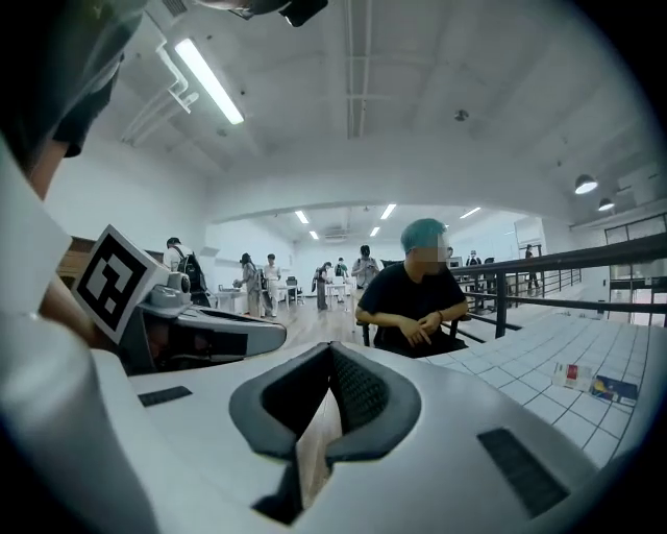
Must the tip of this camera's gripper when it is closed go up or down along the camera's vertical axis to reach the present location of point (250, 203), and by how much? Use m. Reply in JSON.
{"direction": "up", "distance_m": 1.072}

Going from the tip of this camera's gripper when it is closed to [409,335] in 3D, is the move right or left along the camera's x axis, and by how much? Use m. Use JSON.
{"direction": "right", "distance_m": 0.373}

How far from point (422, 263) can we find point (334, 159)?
7.887 feet

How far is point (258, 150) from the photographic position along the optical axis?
2219 millimetres

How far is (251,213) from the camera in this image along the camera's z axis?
2465 millimetres

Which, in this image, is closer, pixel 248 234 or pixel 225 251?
pixel 225 251

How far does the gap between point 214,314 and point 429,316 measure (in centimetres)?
83.0

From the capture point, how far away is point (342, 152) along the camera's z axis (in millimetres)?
2316

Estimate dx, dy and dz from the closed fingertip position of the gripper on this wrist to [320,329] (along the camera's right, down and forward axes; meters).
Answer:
(-0.187, 1.207, 2.764)

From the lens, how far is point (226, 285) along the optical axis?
316.3cm

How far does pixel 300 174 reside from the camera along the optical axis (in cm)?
237.2

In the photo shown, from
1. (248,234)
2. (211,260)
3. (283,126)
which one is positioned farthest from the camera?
(248,234)

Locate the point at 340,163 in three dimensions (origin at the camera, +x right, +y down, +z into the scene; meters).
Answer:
(0.160, -1.645, 2.325)

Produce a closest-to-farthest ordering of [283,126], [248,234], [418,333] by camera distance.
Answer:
[418,333], [283,126], [248,234]

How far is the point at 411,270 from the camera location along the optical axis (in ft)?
2.511

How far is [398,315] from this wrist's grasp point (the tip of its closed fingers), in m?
0.740

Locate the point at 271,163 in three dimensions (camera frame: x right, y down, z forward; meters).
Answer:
(-1.040, -1.764, 2.402)

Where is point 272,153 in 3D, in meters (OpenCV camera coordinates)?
(-1.044, -1.971, 2.401)

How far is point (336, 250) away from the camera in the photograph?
525.2 cm

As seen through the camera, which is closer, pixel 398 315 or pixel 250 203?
pixel 398 315

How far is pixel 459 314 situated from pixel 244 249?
4276 millimetres

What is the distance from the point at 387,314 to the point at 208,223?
327.5cm

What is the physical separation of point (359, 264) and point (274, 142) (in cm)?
270.0

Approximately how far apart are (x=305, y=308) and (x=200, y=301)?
373.8cm

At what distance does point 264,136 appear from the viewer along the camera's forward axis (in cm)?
211.9

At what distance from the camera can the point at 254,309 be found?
335.2 cm

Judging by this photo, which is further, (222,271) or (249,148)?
(222,271)
